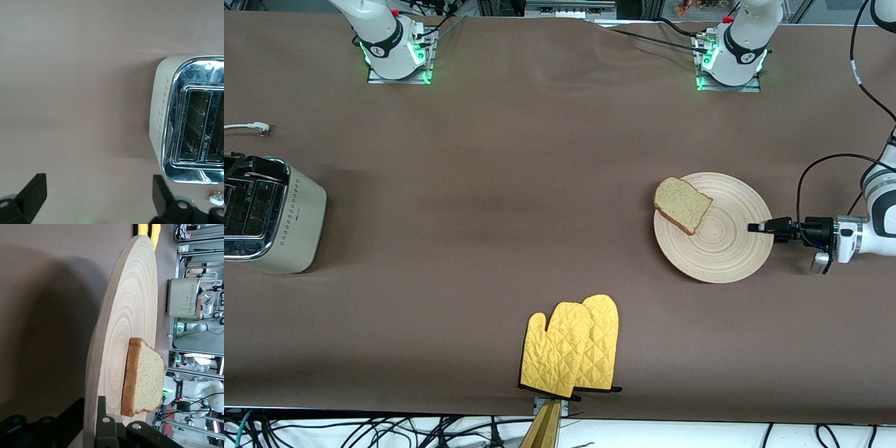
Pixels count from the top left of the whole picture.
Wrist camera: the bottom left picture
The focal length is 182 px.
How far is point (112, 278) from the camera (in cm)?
13.4
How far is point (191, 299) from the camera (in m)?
1.087
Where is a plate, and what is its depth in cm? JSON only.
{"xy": [133, 326], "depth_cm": 24.5}
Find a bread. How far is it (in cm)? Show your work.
Pixel: (144, 382)
Edge pixels: (140, 412), (148, 345)
Size in the image = √((148 − 140)² + (412 − 345)²) = 67 px
Real size ≈ 9.6 cm
Distance from the camera = focal length × real size / size in the image = 182 × 9.6 / 67 = 26.1 cm
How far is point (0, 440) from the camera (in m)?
0.096
